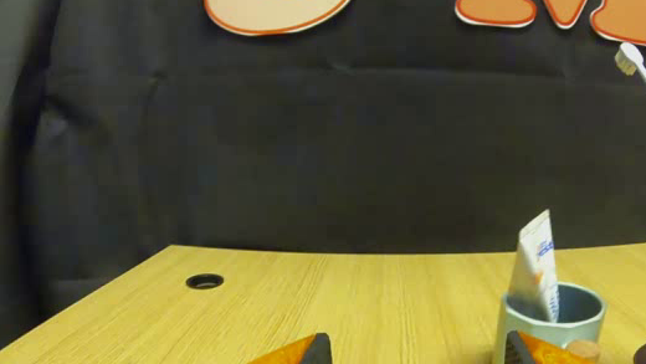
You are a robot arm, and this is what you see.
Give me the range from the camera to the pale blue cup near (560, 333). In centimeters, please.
21 cm

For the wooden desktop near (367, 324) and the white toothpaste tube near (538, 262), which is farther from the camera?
the wooden desktop

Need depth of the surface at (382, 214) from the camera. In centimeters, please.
63 cm

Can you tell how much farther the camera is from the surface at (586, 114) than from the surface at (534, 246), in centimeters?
29 cm

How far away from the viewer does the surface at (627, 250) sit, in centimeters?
54 cm

